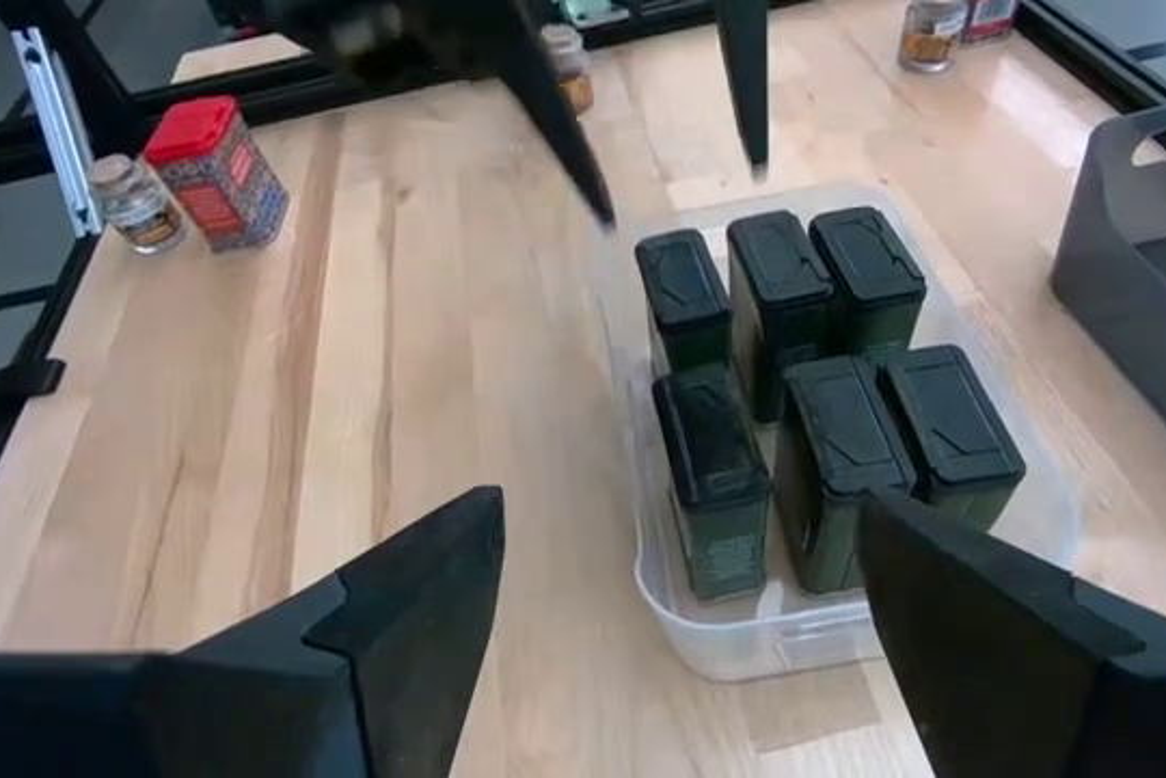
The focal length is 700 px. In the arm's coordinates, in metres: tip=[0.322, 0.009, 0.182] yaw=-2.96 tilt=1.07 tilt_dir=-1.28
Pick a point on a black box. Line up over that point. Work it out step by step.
Black box: pixel (780, 279)
Going straight down, the gripper lands at: (739, 775)
Error right in the picture ≈ 0.040 m
Error up in the picture ≈ 0.160 m
Picture right, in the arm's axes = (cos(yaw), sin(yaw)) = (cos(-2.96), sin(-2.96)) = (-0.984, -0.181)
Picture up, in the arm's axes = (-sin(yaw), cos(yaw)) = (0.181, -0.984)
Move = error right * picture right + error up * picture up = 0.040 * (-0.984, -0.181) + 0.160 * (0.181, -0.984) = (-0.010, -0.165) m
New position = tip + move = (0.322, 0.009) + (-0.010, -0.165) = (0.312, -0.156) m
Length of the move = sqrt((-0.010)^2 + (-0.165)^2) = 0.165 m
Lined up to begin with (within 0.02 m)? 0.165 >= 0.02, so no
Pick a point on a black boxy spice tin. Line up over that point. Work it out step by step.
Black boxy spice tin: pixel (709, 435)
Going straight down, the gripper lands at: (739, 775)
Error right in the picture ≈ 0.004 m
Error up in the picture ≈ 0.087 m
Picture right, in the arm's axes = (cos(yaw), sin(yaw)) = (cos(-2.96), sin(-2.96)) = (-0.984, -0.181)
Picture up, in the arm's axes = (-sin(yaw), cos(yaw)) = (0.181, -0.984)
Move = error right * picture right + error up * picture up = 0.004 * (-0.984, -0.181) + 0.087 * (0.181, -0.984) = (0.012, -0.086) m
New position = tip + move = (0.322, 0.009) + (0.012, -0.086) = (0.334, -0.077) m
Length of the move = sqrt(0.012^2 + (-0.086)^2) = 0.087 m
Lined up to begin with (within 0.02 m)? 0.087 >= 0.02, so no
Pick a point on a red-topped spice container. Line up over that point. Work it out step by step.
Red-topped spice container: pixel (206, 158)
Going straight down, the gripper lands at: (739, 775)
Error right in the picture ≈ -0.287 m
Error up in the picture ≈ 0.331 m
Picture right, in the arm's axes = (cos(yaw), sin(yaw)) = (cos(-2.96), sin(-2.96)) = (-0.984, -0.181)
Picture up, in the arm's axes = (-sin(yaw), cos(yaw)) = (0.181, -0.984)
Move = error right * picture right + error up * picture up = -0.287 * (-0.984, -0.181) + 0.331 * (0.181, -0.984) = (0.342, -0.274) m
New position = tip + move = (0.322, 0.009) + (0.342, -0.274) = (0.664, -0.265) m
Length of the move = sqrt(0.342^2 + (-0.274)^2) = 0.438 m
Lined up to begin with (within 0.02 m)? 0.438 >= 0.02, so no
